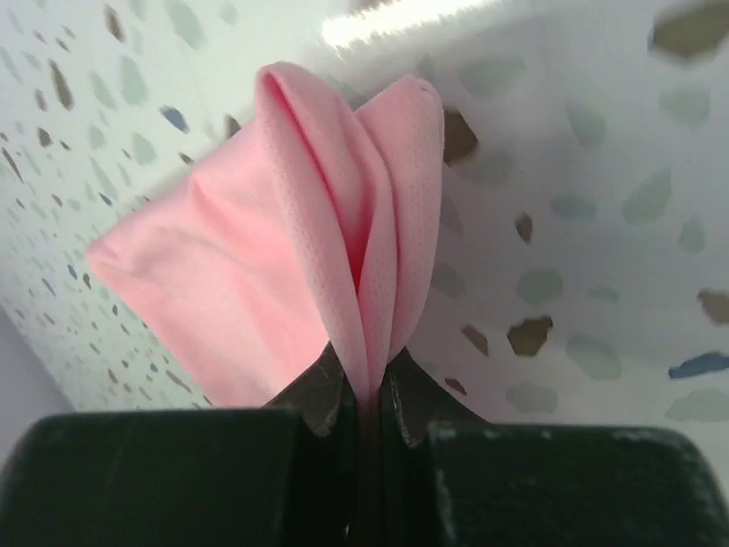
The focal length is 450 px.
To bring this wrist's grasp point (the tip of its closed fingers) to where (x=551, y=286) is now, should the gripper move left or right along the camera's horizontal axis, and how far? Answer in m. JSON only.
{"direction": "right", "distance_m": 0.053}

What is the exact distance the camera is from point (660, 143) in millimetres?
97

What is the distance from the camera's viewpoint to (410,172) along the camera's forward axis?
110mm

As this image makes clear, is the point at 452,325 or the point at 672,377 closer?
the point at 672,377

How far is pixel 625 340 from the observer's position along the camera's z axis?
124 millimetres

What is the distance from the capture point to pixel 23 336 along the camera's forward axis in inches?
25.28

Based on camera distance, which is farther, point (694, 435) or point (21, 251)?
point (21, 251)

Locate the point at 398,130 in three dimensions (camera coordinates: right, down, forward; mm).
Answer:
(6, -37, 111)

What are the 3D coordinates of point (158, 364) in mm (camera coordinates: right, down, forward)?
(-173, 67, 359)

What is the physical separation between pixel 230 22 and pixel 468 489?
6.29 inches

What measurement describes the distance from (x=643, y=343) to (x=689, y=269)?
1.01 inches

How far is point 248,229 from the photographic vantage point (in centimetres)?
18.0

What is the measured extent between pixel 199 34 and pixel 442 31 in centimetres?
9.3

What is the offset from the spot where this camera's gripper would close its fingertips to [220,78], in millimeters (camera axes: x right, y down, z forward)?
(-54, -91, 11)

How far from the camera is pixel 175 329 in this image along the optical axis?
0.881ft

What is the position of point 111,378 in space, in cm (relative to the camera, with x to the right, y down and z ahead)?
(-27.9, 10.4, 47.2)

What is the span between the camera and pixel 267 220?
170mm

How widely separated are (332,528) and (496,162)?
96 mm

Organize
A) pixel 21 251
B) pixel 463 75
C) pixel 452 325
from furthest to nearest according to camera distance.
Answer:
pixel 21 251
pixel 452 325
pixel 463 75

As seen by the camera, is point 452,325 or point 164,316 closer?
point 452,325

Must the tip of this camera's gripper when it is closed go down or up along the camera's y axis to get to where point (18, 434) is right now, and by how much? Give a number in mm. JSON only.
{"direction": "down", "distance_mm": 212}

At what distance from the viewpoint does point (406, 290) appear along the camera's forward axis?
111 millimetres

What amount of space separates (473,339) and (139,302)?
8.23 inches

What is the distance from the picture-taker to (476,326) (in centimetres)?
15.2

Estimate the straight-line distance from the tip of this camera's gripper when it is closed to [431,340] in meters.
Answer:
0.030

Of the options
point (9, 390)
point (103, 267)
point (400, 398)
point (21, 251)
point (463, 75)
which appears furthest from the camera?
point (9, 390)

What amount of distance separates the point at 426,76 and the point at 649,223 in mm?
67
